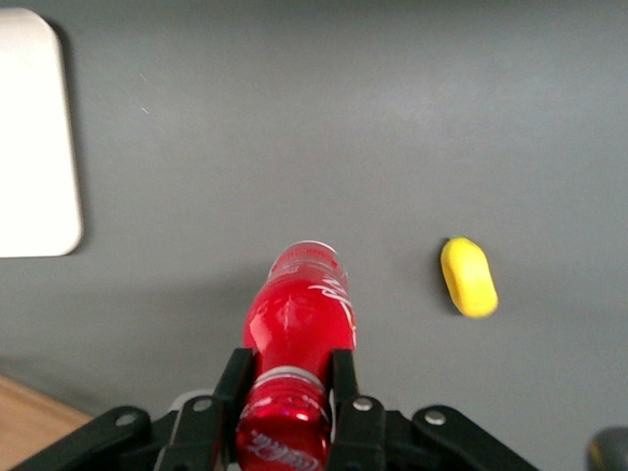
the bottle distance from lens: 15.9 cm
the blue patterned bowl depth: blue patterned bowl not visible
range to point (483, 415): 49.9 cm
